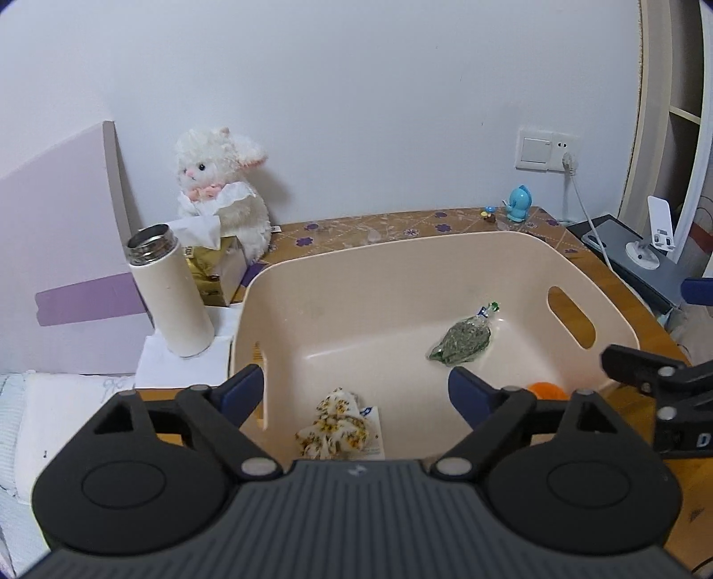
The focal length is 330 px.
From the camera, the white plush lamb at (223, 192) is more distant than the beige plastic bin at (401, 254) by 0.138 m.
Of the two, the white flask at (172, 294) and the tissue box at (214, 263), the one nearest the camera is the white flask.
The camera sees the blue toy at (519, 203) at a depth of 0.580 m.
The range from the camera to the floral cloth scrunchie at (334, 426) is 0.252 m.
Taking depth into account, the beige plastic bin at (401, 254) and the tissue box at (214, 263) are 0.259 m apart.
